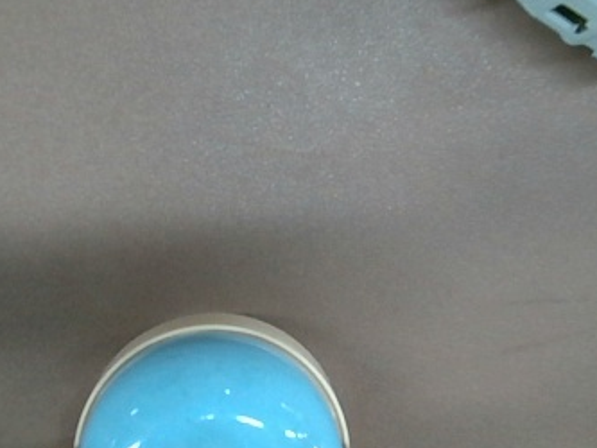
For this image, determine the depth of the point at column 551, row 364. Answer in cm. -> 17.6
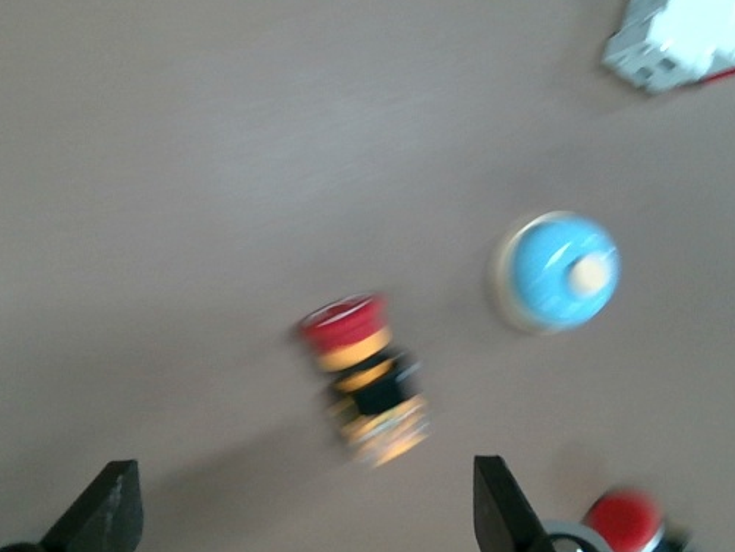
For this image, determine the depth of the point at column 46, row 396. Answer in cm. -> 25.6
